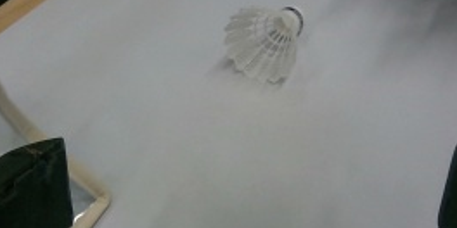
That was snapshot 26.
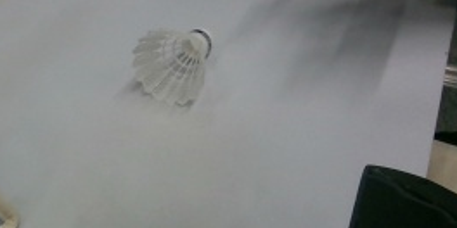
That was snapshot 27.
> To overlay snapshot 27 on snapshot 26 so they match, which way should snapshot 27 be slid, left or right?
Right.
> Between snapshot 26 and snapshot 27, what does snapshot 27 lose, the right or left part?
Left.
